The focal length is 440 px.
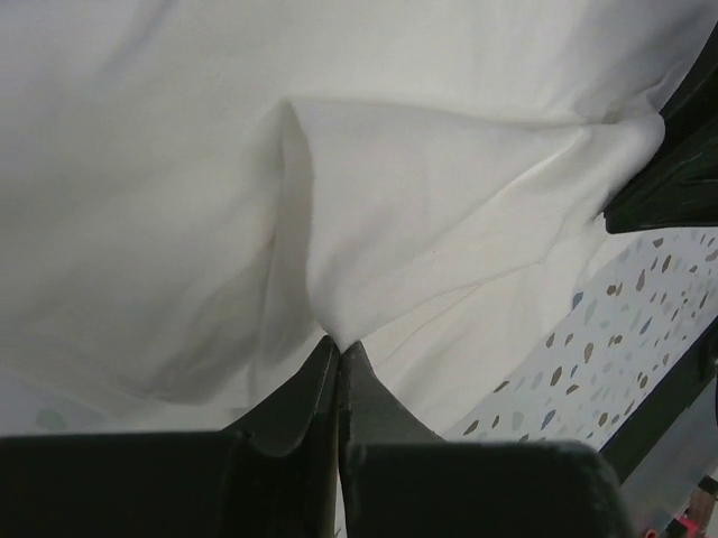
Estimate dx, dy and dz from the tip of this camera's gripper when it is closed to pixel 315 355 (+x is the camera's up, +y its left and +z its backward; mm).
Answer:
(1, 6, 27)

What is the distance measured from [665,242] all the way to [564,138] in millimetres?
212

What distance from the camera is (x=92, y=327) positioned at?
0.415ft

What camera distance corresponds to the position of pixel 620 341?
363 millimetres

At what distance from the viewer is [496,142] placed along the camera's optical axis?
175 millimetres

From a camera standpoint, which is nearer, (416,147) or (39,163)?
(39,163)

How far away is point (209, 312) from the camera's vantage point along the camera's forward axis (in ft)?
0.47

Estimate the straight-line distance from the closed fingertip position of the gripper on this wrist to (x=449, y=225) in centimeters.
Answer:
6.2

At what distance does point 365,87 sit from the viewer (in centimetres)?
14.6

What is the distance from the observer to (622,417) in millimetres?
438

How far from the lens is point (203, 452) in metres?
0.03

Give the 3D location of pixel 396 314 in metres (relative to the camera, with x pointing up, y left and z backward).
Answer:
(-0.016, -0.011, -0.164)

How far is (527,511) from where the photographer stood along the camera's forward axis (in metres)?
0.03

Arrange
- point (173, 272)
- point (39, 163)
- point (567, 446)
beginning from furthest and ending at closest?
point (173, 272) → point (39, 163) → point (567, 446)

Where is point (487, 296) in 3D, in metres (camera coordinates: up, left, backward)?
(-0.012, -0.060, -0.215)

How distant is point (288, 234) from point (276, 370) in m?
0.05

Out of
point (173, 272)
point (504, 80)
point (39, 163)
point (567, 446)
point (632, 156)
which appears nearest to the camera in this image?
point (567, 446)

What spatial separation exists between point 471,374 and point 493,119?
0.13 meters

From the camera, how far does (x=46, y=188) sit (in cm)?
10.9

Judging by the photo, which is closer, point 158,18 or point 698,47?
point 158,18

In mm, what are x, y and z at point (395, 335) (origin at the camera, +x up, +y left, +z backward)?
(-28, -13, -191)

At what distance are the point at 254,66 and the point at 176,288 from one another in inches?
2.78

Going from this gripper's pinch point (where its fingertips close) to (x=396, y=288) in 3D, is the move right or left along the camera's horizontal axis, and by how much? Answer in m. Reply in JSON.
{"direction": "right", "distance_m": 0.019}

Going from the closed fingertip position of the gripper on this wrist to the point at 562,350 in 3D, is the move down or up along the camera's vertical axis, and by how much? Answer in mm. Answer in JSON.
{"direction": "down", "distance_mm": 30}

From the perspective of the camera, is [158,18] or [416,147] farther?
[416,147]

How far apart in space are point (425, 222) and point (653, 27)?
0.563ft

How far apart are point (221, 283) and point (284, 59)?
0.07m
